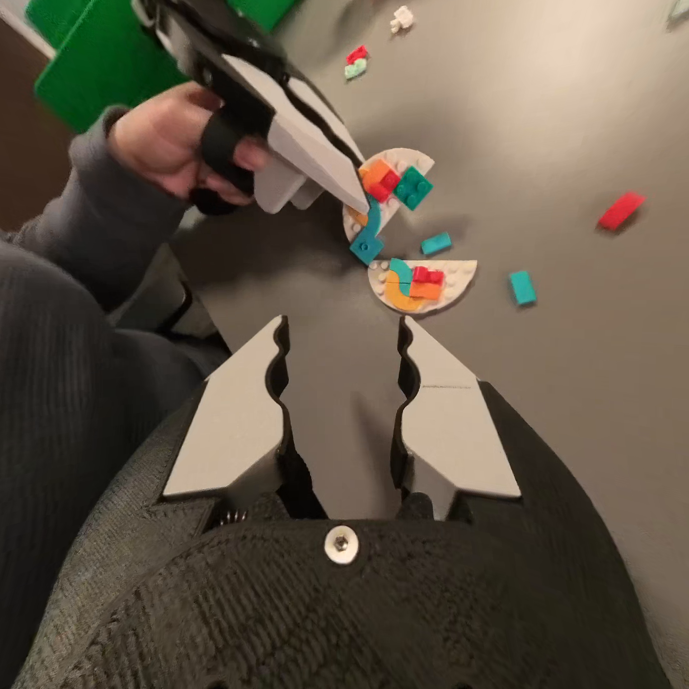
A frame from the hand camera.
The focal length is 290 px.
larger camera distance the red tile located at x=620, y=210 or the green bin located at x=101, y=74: the green bin
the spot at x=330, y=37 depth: 25 centimetres
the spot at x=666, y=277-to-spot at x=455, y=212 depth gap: 5 centimetres
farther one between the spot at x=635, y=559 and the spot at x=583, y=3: the spot at x=583, y=3
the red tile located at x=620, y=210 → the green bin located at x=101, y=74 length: 39 centimetres
